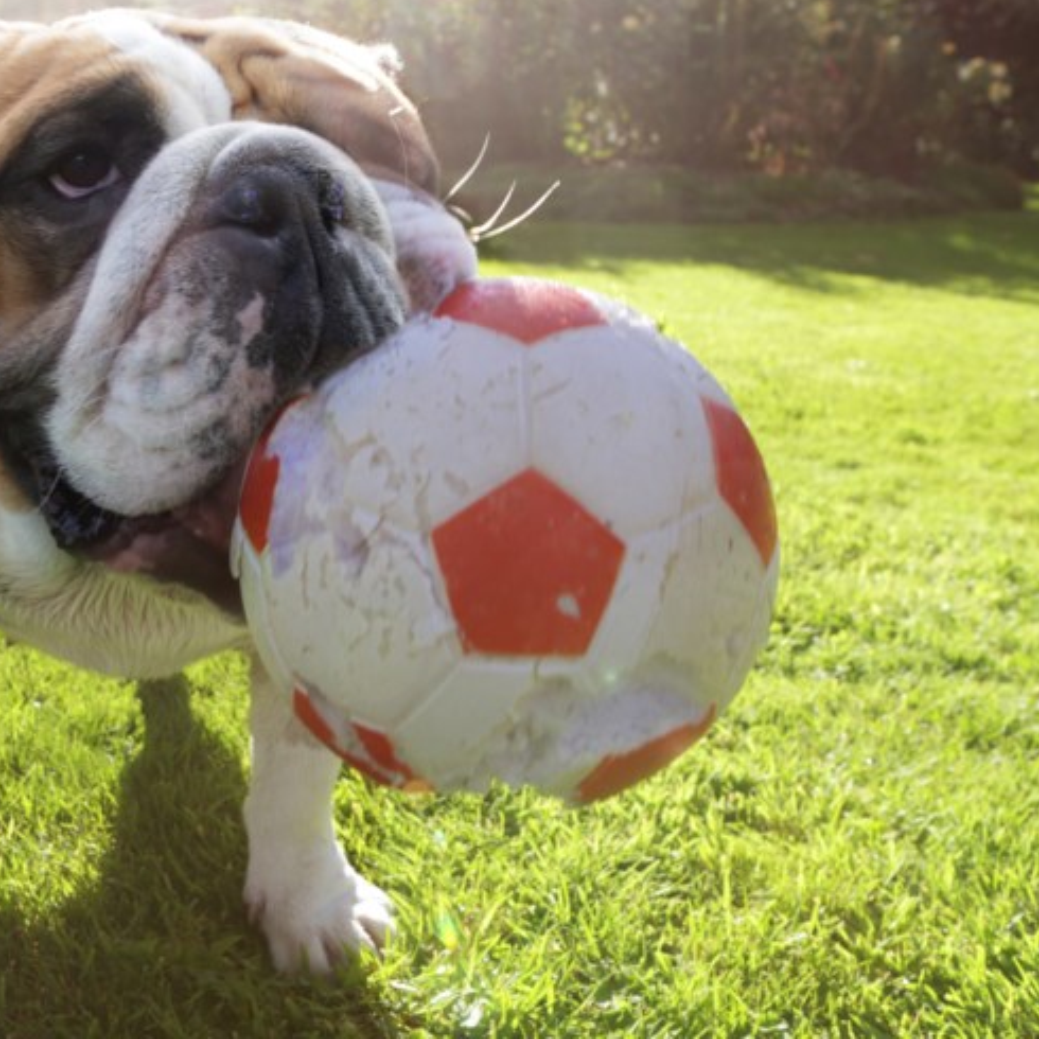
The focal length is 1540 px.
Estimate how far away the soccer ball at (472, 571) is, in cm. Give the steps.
Endpoints: (232, 541), (777, 541)
Physical size ≈ 18.1 cm
Apparent size = 777 − 232 = 545 px
Distance = focal length × physical size / apparent size = 1540 × 18.1 / 545 = 51.1 cm
